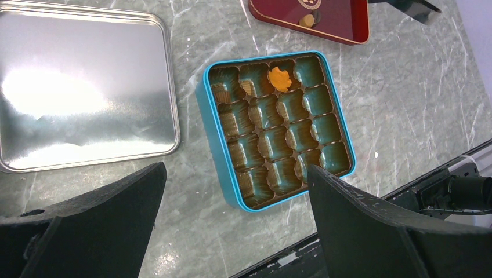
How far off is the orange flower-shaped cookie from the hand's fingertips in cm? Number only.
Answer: 23.3
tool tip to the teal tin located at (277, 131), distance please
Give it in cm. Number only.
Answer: 21.2
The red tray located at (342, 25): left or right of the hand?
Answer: right
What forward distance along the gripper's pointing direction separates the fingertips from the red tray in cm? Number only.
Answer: 37.5
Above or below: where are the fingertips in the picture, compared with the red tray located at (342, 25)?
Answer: below
